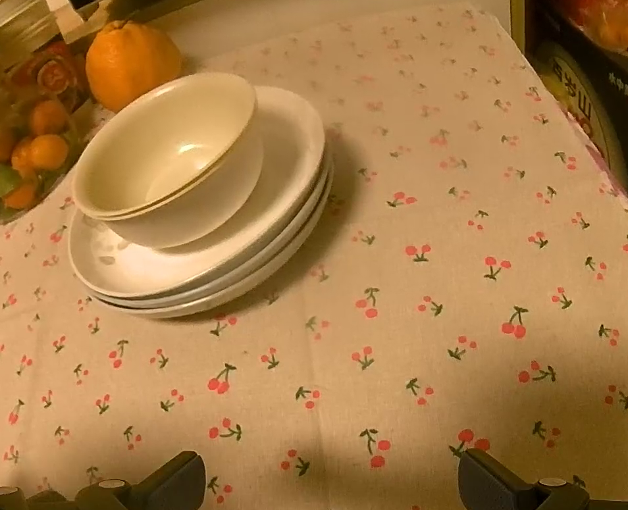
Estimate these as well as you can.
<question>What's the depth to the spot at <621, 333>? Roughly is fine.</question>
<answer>19 centimeters</answer>
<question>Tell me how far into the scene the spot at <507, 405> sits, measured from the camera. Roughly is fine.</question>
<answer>19 centimeters</answer>
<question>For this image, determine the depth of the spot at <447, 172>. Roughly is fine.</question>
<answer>29 centimeters</answer>
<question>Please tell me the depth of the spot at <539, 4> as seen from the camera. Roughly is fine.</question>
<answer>64 centimeters</answer>
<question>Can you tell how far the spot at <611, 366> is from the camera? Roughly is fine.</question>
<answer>19 centimeters</answer>
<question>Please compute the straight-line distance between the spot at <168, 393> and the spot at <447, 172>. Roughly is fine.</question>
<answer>20 centimeters</answer>
